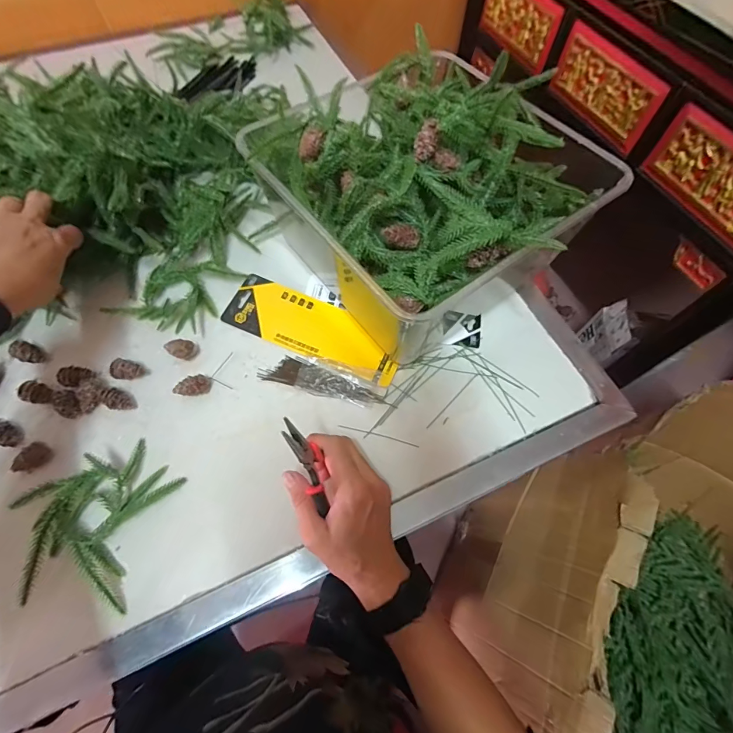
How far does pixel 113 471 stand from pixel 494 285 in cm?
47.3

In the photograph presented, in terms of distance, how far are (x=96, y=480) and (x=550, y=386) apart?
1.601ft

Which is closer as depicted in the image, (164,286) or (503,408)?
(503,408)

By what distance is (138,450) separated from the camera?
396 mm

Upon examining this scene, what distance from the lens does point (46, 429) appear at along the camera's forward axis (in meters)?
0.408

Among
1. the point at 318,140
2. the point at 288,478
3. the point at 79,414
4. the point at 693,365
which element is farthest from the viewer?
the point at 693,365

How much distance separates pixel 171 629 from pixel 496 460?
1.110 feet

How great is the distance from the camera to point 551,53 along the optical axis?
79.7cm

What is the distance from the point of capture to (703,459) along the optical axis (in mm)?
936

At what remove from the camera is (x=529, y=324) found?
471 millimetres

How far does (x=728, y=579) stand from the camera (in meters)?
1.005

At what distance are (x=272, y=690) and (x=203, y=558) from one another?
0.126 m

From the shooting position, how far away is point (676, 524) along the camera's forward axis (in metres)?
1.022

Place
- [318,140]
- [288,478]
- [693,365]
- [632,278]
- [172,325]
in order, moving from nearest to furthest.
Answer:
[288,478] < [318,140] < [172,325] < [632,278] < [693,365]

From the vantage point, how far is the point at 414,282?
34.9 cm

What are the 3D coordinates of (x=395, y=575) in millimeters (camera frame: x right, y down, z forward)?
(25, 175, 320)

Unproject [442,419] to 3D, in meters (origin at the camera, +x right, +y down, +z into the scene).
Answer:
(0.083, 0.058, 0.418)

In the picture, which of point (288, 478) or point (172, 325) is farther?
point (172, 325)

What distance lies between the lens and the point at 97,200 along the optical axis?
0.432 meters

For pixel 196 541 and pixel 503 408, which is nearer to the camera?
pixel 196 541

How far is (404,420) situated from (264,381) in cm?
16.4

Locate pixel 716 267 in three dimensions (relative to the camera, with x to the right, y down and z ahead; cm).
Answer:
(62.5, -17.6, 68.1)

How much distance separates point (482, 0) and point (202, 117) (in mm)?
840
